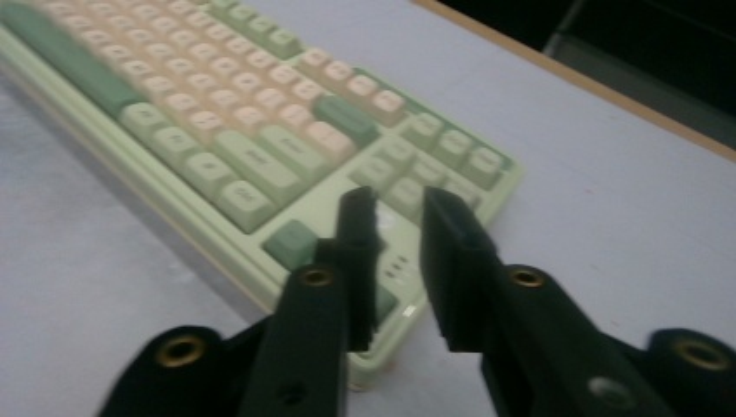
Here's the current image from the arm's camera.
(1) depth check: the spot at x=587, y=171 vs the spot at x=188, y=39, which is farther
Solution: Probably the spot at x=587, y=171.
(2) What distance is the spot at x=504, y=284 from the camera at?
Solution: 0.070 metres or so.
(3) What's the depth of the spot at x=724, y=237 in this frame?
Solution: The depth is 0.272 metres.
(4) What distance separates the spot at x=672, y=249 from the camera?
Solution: About 0.250 metres from the camera.
